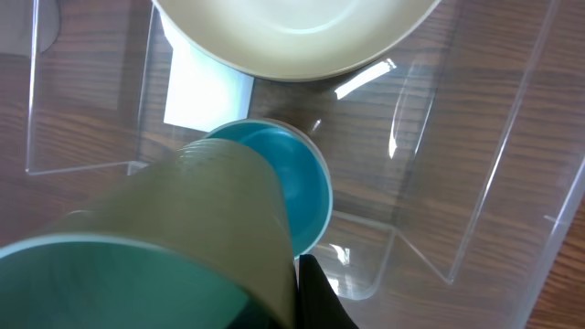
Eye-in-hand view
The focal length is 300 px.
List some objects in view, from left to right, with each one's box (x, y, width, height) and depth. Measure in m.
1. clear plastic bin: [27, 0, 558, 328]; 0.243 m
2. white bowl: [154, 0, 287, 81]; 0.203 m
3. white paper: [163, 20, 90, 112]; 0.250 m

